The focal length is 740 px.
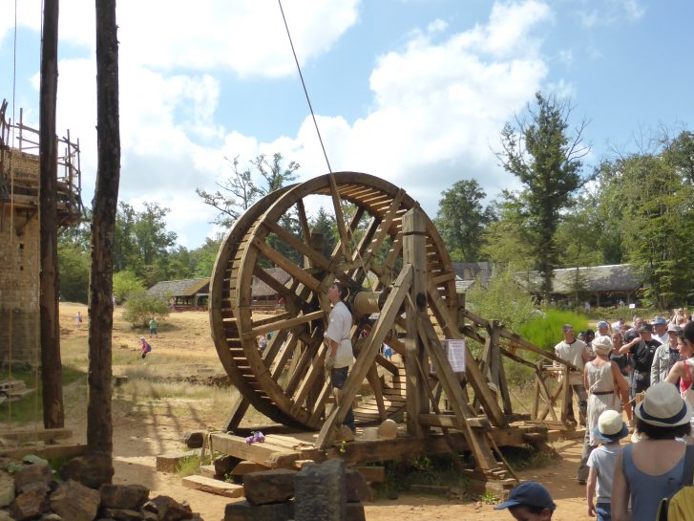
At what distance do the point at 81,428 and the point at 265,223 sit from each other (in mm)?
6332

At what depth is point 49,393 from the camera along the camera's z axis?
921cm

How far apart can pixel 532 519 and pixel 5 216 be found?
17963mm

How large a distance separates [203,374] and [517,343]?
39.2 feet

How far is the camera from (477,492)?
7.43 meters

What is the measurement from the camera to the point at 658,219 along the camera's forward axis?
34.3m

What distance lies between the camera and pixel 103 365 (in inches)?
275

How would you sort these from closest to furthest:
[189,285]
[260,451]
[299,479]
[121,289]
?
[299,479] < [260,451] < [121,289] < [189,285]

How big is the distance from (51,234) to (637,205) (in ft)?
127

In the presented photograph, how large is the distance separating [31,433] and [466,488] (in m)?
4.24

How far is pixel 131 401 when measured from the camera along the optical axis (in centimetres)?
1566

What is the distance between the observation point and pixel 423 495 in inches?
300

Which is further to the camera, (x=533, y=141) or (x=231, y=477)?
(x=533, y=141)

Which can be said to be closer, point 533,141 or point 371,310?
point 371,310

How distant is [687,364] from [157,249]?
67437 millimetres

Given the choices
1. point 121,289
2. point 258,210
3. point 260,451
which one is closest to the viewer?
point 260,451

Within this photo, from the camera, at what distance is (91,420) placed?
6920mm

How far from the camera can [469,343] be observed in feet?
56.0

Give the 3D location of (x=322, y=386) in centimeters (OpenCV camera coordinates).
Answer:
(-31, 158, 933)

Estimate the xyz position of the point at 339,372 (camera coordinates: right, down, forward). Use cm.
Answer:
(-8, 121, 809)

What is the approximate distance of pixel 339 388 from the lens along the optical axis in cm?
796

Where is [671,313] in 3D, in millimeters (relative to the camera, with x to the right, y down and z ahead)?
(13990, 2263, 31894)

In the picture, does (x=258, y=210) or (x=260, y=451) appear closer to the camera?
(x=260, y=451)
